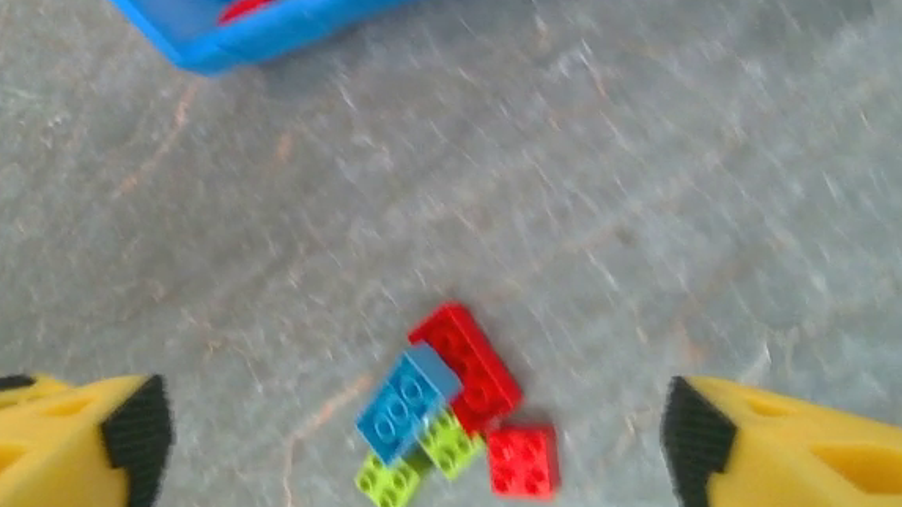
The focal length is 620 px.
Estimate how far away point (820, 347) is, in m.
0.273
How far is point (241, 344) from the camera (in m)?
0.431
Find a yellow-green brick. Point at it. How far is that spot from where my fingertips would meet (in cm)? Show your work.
Where the fingertips would meet: pixel (416, 404), depth ≈ 9.3 cm
Yellow-green brick: pixel (447, 444), depth ≈ 33.9 cm
Ahead = object depth - fingertip depth = 33.9 - 9.3 = 24.6 cm
Right of the fingertips ≈ 1.8 cm
Down from the fingertips ≈ 11.5 cm
Distance = √(ahead² + right² + down²) = √(24.6² + 1.8² + 11.5²) = 27.2 cm
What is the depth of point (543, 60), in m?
0.352
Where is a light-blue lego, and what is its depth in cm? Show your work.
Position in the image: (416, 391)
Opposite edges: (383, 384), (425, 420)
Size in pixels = √((425 - 383)² + (420 - 384)²) = 55 px
True size ≈ 3.0 cm
Depth = focal length · true size / size in pixels = 620 · 3.0 / 55 = 33.8 cm
